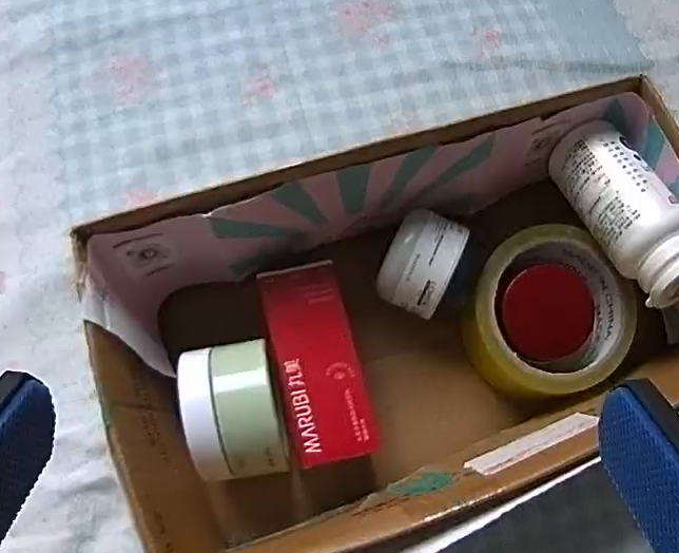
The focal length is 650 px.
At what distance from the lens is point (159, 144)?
15.81 inches

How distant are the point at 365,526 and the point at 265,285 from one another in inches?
5.30

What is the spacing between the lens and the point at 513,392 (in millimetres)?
340

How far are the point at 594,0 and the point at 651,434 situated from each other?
44.5 cm

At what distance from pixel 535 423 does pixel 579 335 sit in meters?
0.05

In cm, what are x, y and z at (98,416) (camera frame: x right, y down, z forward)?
(-13.9, 8.4, 35.4)

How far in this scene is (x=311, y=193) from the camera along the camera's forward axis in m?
0.32

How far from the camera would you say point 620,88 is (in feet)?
1.05

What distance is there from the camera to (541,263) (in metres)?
0.35

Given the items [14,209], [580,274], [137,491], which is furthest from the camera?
[14,209]

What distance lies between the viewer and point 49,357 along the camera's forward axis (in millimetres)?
362

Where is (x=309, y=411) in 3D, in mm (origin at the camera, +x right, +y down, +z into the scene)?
(-15, 67, 319)

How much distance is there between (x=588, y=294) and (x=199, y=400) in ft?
0.69

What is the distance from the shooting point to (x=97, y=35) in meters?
0.42

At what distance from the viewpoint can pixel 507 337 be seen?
34.0cm

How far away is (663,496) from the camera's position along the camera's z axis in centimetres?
8.9

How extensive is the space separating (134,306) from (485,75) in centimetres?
27.3

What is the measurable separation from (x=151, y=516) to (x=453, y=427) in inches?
6.88

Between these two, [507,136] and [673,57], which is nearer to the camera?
[507,136]

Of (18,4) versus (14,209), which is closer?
(14,209)

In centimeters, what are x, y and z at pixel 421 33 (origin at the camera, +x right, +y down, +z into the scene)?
(5.8, -16.8, 42.7)

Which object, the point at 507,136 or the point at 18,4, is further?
the point at 18,4

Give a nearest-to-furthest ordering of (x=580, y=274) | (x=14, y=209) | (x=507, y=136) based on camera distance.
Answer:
1. (x=507, y=136)
2. (x=580, y=274)
3. (x=14, y=209)
